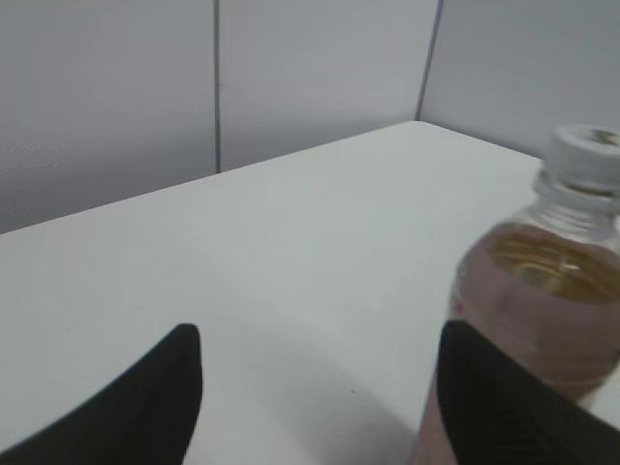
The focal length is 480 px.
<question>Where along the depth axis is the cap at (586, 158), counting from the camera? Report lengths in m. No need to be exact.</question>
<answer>0.15</answer>
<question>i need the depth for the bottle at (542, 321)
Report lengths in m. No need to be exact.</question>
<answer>0.16</answer>
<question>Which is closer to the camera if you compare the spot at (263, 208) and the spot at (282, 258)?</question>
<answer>spot at (282, 258)</answer>
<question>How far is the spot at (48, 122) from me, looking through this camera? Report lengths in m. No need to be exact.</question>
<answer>0.54</answer>
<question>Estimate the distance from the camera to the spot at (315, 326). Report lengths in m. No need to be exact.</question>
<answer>0.38</answer>
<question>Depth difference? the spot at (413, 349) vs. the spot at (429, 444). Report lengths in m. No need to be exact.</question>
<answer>0.15</answer>
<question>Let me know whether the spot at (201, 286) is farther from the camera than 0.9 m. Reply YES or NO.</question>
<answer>NO</answer>
